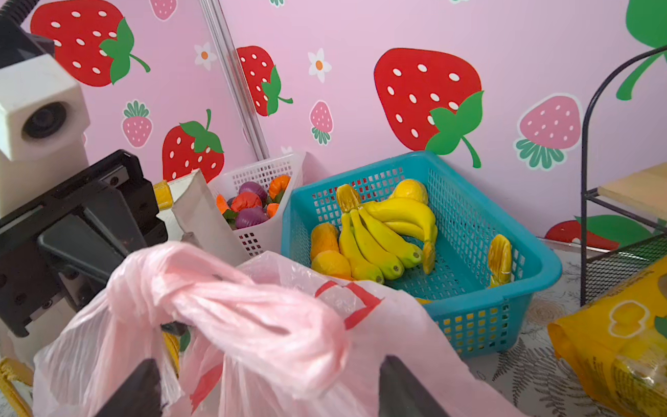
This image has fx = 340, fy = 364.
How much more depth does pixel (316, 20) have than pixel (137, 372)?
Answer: 55.9cm farther.
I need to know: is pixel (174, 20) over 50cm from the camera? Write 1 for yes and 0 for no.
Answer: 1
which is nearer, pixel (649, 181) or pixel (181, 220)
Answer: Pixel (649, 181).
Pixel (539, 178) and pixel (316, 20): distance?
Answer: ~44.2cm
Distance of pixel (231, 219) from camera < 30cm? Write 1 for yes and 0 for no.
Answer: 0
